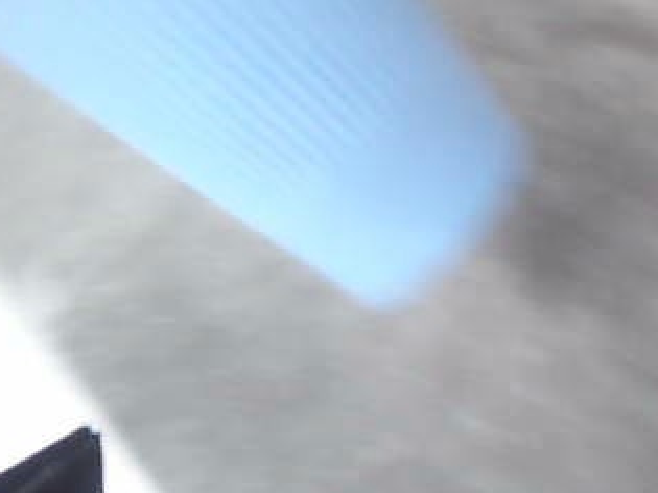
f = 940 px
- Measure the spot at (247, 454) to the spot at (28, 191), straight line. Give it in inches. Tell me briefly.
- I get 9.4 in.
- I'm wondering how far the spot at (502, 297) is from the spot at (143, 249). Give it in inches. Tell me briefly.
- It's about 7.4 in.
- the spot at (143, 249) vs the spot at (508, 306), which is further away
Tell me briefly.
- The spot at (143, 249) is deeper.
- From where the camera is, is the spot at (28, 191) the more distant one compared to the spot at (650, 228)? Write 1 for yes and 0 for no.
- 1
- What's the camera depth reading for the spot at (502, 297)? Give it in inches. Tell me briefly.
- It's roughly 11.7 in from the lens.
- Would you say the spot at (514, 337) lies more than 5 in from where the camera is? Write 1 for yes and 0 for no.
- 1
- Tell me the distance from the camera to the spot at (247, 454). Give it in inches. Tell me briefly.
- It's roughly 13.0 in from the lens.
